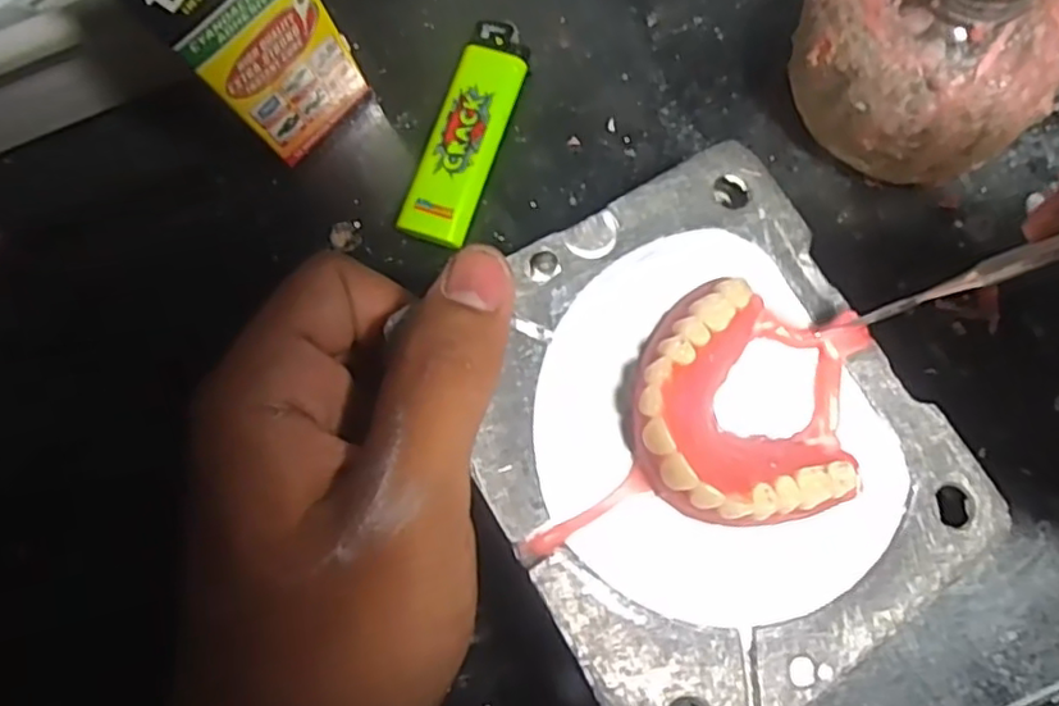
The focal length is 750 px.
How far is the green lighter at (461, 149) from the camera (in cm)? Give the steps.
Opposite edges: (508, 22), (427, 240)
Actual span ≈ 7.8 cm
Span in the image = √((508 − 427)² + (240 − 22)²) = 233 px
Distance from the camera = focal length × actual span / span in the image = 750 × 7.8 / 233 = 25.1 cm
